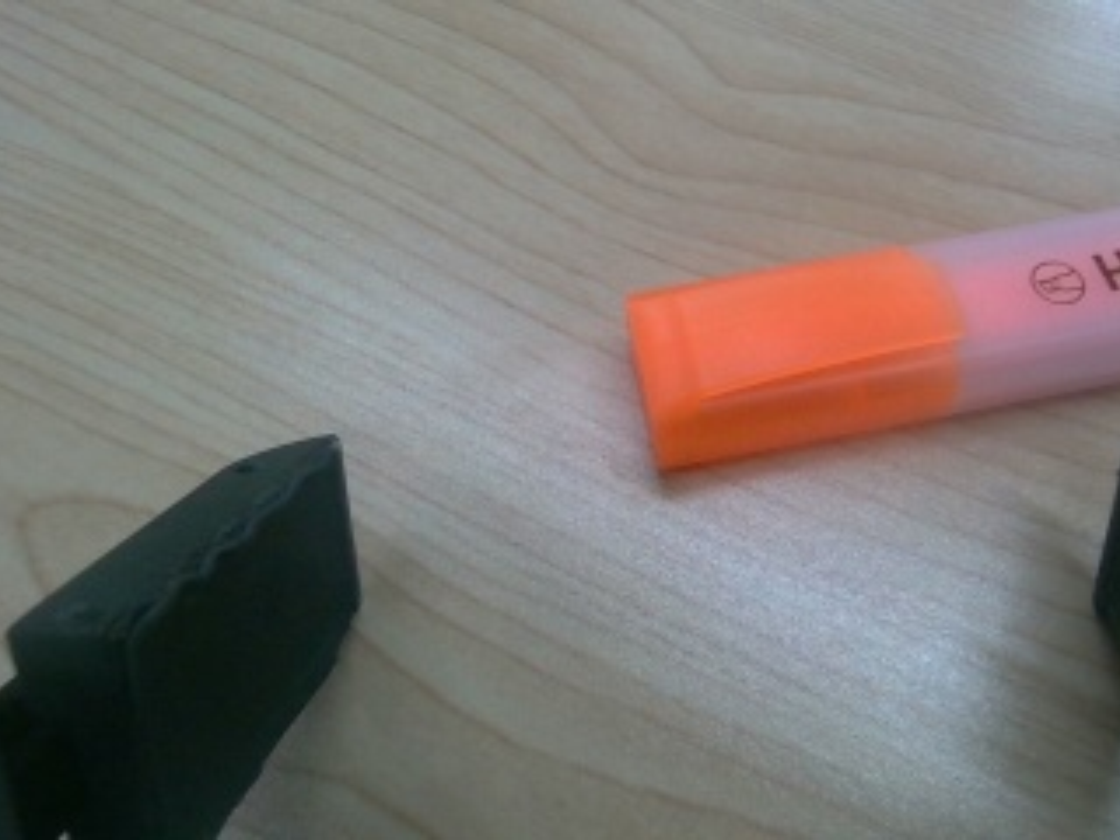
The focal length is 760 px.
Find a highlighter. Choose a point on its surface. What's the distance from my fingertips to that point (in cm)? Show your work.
Where the fingertips would meet: pixel (716, 463), depth ≈ 11.2 cm
Highlighter: pixel (799, 355), depth ≈ 9.5 cm
Forward = object depth - fingertip depth = 9.5 - 11.2 = -1.7 cm
Right of the fingertips ≈ 0.9 cm
Down from the fingertips ≈ -1.5 cm
Distance = √(forward² + right² + down²) = √((-1.7)² + 0.9² + (-1.5)²) = 2.4 cm
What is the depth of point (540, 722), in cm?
8.9
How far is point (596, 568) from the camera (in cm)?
9.8
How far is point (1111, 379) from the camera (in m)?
0.104
